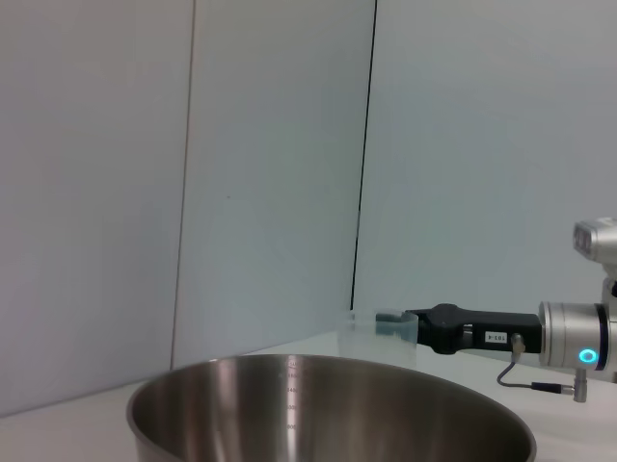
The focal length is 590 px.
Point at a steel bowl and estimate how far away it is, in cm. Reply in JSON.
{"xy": [245, 408], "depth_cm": 40.5}
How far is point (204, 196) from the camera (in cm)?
68.9
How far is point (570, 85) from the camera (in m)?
0.807
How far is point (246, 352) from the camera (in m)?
0.780
